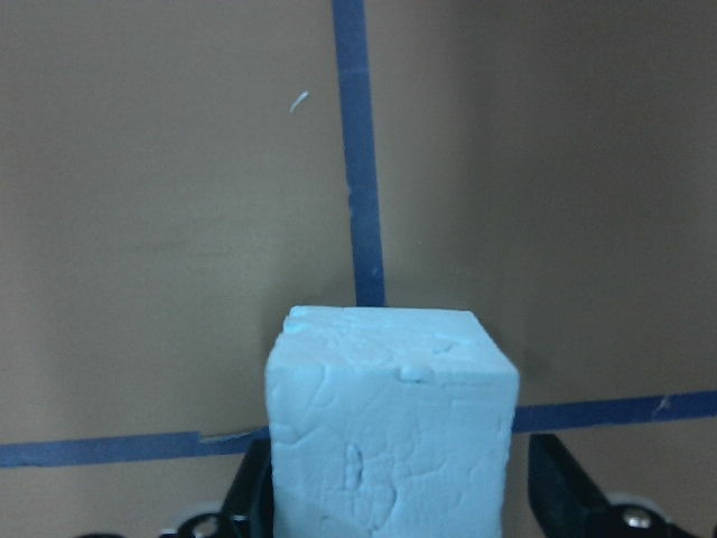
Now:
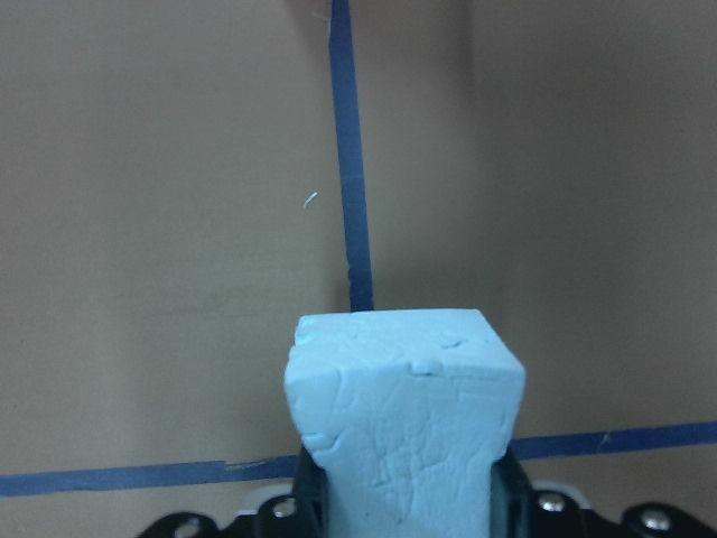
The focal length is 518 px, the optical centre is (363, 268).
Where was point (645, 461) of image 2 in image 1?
[708, 430]
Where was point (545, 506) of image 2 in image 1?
on the gripper
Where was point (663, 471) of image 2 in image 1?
out of view
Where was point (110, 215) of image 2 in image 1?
[38, 124]
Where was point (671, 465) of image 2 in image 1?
out of view
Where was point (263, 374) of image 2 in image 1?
[244, 328]
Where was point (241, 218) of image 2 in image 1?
[210, 127]
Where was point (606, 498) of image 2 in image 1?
[658, 473]
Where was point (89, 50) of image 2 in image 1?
out of view
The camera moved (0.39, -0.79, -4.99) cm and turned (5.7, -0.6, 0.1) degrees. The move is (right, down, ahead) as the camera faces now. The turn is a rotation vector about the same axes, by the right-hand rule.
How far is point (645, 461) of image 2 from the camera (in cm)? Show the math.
Match in image 1: (708, 430)
Lens distortion: small
With the camera's turn undone = (708, 430) rotated by (-5.7, 0.6, -0.1) degrees = (729, 489)
Shift in x = 729 − 645 = 84 px
Pixels from centre = 729 − 363 = 366 px
Depth = (focal length × move right − pixels from centre × move ahead) / shift = (518 × 0.39 − 366 × (-4.99)) / 84 = (202.02 − (-1826.34)) / 84 = 2028.36 / 84 = 24.1 cm
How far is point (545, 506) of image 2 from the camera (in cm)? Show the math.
Match in image 1: it moves with the camera, so can't triangulate
Depth by eye ≈ 11.0 cm
